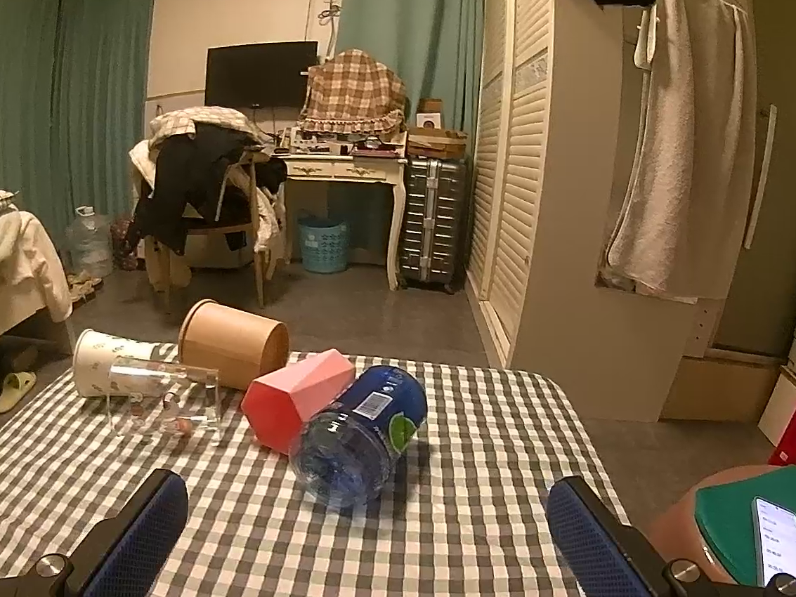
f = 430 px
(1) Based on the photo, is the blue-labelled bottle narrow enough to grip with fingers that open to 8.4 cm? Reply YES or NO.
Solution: YES.
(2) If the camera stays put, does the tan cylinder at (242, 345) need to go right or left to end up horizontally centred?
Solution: right
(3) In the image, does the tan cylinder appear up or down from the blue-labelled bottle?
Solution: up
